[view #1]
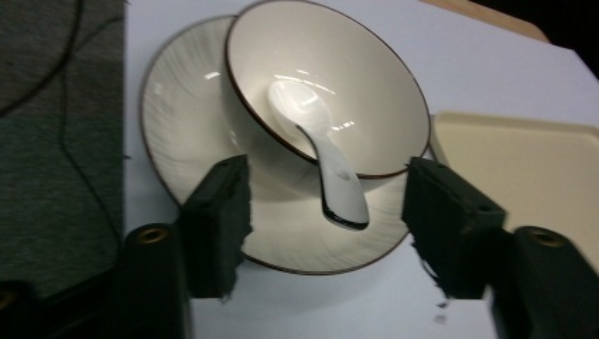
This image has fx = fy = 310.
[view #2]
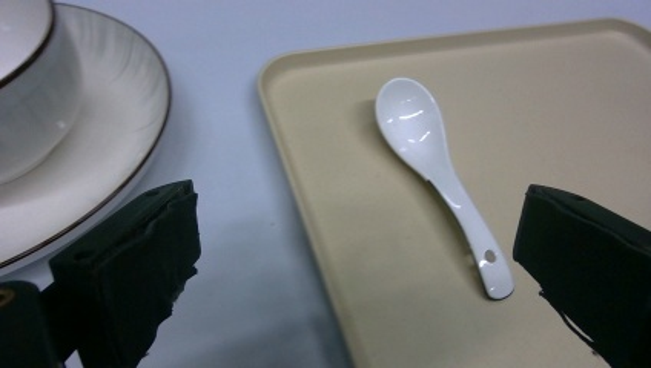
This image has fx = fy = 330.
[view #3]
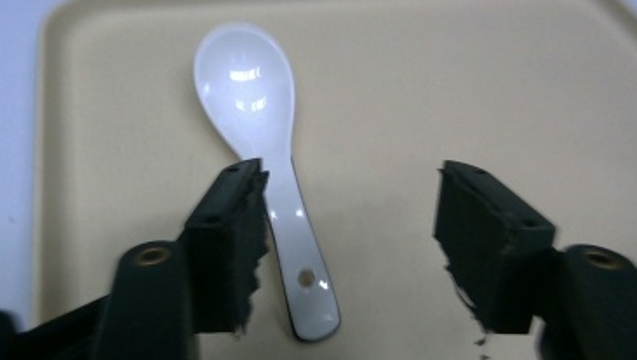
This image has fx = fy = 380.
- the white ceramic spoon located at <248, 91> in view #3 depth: 169 millimeters.
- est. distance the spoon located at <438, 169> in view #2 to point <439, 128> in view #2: 30 millimeters.
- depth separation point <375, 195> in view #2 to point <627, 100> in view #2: 81 millimeters.
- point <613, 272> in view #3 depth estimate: 66 millimeters.
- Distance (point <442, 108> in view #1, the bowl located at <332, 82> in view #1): 177 millimeters.
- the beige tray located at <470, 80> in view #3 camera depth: 220 millimeters.
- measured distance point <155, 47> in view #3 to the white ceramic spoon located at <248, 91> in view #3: 62 millimeters.
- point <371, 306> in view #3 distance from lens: 143 millimeters.
